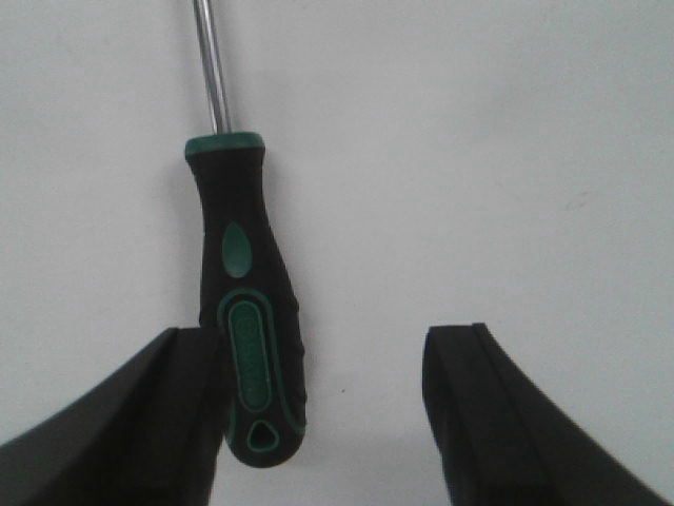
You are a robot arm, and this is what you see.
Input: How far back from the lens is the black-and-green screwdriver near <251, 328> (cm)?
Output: about 16.1 centimetres
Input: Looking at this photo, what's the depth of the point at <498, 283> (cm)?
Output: about 20.1 centimetres
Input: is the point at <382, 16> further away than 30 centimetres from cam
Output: no
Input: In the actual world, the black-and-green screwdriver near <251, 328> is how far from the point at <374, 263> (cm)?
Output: about 5.6 centimetres
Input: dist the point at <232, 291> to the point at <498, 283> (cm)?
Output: about 10.3 centimetres
